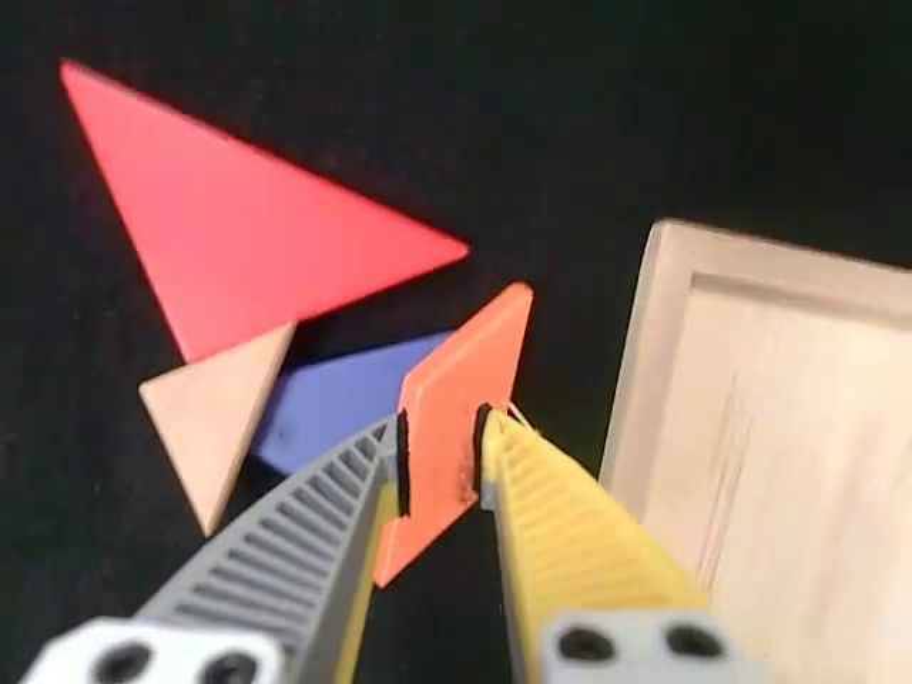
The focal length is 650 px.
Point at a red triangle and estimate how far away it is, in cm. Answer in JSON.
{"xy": [244, 230], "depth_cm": 13.9}
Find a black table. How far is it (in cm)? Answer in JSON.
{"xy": [741, 116], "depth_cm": 15.5}
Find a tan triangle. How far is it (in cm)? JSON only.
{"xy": [215, 413], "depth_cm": 13.6}
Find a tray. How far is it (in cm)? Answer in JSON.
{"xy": [670, 285], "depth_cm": 15.5}
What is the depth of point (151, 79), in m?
0.14
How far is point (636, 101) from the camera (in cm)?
15.3
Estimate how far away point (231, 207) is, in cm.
13.9
